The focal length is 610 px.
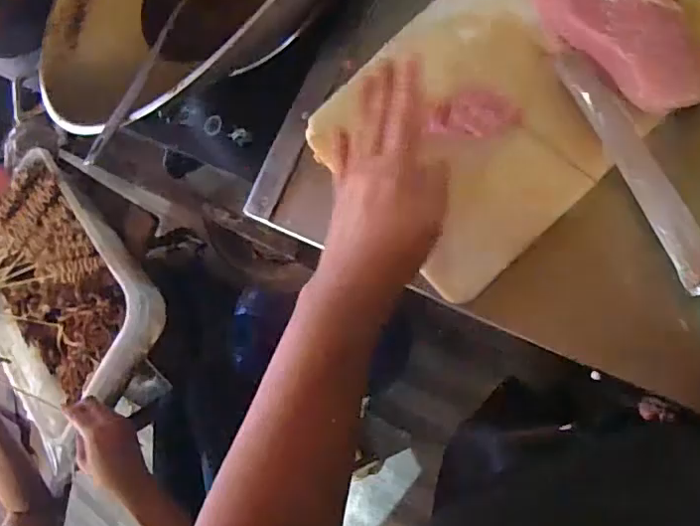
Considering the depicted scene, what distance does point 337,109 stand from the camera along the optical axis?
17.67 inches

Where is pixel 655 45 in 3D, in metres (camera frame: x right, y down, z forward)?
(0.203, -0.155, 0.365)

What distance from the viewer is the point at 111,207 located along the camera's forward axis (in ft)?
2.66

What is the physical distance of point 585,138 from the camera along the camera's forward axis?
398mm

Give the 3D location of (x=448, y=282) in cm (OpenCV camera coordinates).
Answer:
(6.9, 1.4, 42.8)

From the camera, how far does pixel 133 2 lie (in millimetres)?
655

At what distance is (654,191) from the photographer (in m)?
0.35

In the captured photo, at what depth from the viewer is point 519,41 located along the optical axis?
1.397 ft

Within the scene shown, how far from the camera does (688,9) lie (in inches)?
14.69

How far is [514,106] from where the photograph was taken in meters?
0.42

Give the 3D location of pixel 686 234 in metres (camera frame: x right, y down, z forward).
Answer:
(0.205, -0.020, 0.335)

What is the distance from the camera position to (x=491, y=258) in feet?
1.37
